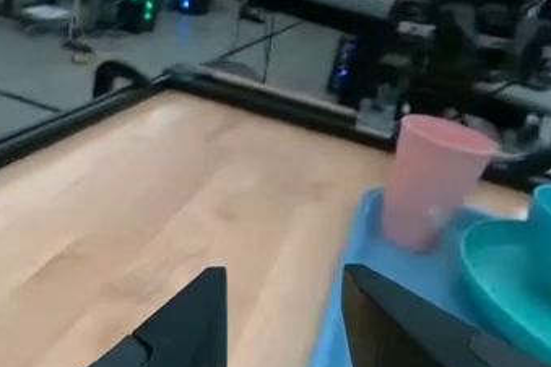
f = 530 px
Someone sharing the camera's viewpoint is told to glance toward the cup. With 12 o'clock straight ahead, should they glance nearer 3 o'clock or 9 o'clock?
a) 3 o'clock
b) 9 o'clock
a
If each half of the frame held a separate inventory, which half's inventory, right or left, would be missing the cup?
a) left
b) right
a
